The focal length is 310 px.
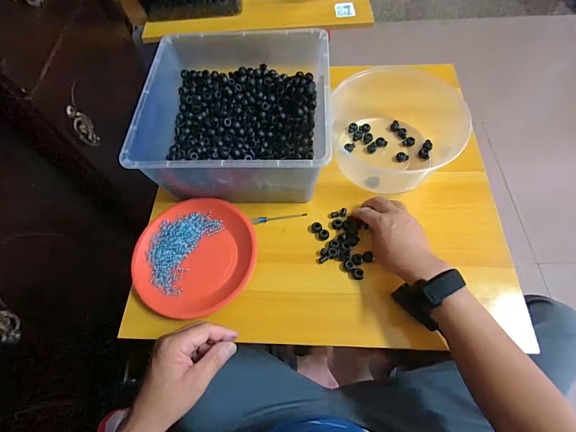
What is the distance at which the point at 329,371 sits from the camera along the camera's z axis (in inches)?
30.37

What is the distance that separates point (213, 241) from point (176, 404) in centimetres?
24.9

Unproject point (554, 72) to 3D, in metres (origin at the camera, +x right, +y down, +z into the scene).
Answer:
(1.162, -0.625, 1.370)

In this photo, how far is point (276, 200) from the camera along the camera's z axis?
1.769 feet

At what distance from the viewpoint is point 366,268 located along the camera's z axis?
0.543 meters

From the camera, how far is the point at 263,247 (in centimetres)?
54.7

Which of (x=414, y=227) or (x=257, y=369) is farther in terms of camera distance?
(x=257, y=369)

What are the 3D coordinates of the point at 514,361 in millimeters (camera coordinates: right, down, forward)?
(238, 153, 330)

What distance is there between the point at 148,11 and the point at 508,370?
3.348ft

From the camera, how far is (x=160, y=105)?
0.548 meters

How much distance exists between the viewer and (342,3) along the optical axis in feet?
2.673

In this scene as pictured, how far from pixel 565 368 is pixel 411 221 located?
306 mm

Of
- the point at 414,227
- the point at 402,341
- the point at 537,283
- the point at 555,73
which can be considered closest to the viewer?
the point at 414,227

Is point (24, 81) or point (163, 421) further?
point (24, 81)

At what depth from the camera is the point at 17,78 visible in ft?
1.519

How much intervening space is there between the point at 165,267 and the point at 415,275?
1.236ft

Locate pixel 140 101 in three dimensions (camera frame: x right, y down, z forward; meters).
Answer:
(-0.232, -0.181, 0.495)

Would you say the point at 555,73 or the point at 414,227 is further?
the point at 555,73

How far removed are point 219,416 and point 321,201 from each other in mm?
374

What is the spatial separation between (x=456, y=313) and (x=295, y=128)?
41.0 cm

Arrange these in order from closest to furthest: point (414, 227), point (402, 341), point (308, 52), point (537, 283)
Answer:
point (414, 227) → point (402, 341) → point (308, 52) → point (537, 283)

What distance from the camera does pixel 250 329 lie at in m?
0.556

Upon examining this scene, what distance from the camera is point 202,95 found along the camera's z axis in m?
0.605
